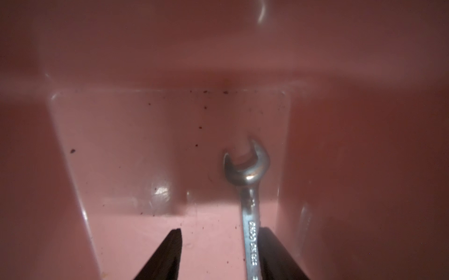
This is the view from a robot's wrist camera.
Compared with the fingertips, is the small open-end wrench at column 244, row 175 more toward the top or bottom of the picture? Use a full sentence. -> The small open-end wrench at column 244, row 175 is nearer the top of the picture than the fingertips.
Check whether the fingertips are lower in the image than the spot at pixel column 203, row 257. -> No.
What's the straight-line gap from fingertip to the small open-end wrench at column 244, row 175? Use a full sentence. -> The distance from the fingertips to the small open-end wrench at column 244, row 175 is 3.4 centimeters.
